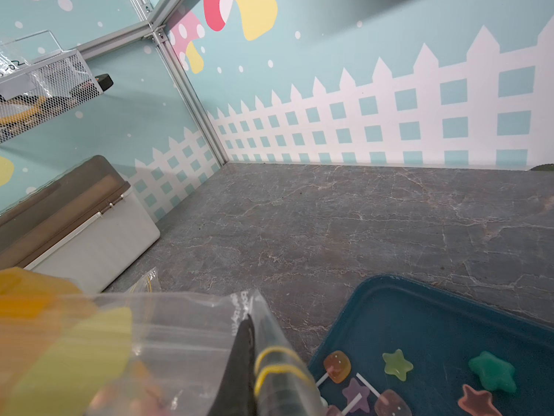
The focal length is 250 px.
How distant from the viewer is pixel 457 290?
26.1cm

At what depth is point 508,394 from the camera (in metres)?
0.19

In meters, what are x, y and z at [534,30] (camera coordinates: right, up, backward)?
(0.286, 0.184, -0.297)

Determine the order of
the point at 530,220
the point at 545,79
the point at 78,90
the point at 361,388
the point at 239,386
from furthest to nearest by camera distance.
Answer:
the point at 78,90 → the point at 545,79 → the point at 530,220 → the point at 361,388 → the point at 239,386

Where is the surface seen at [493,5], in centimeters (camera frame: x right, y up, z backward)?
(24.7, 21.8, -30.1)

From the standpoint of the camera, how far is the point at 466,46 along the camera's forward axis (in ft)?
1.10

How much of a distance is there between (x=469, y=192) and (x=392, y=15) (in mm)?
251

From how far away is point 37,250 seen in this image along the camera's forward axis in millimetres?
406

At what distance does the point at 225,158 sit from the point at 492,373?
793 millimetres

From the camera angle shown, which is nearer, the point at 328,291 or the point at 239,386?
the point at 239,386

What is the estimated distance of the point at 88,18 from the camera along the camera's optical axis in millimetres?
565

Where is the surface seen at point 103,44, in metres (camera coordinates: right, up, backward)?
(-0.439, 0.385, -0.575)

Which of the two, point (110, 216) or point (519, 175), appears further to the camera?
point (110, 216)

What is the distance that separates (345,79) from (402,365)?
16.08 inches

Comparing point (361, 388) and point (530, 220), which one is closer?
point (361, 388)

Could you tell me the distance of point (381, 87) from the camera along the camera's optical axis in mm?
425

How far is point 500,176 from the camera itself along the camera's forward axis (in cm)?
34.5

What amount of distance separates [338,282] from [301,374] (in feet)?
0.85

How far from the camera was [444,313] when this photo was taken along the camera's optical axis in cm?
24.5

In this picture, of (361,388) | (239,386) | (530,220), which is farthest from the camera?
(530,220)

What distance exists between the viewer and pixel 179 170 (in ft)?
2.58

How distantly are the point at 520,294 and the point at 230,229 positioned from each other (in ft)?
1.31
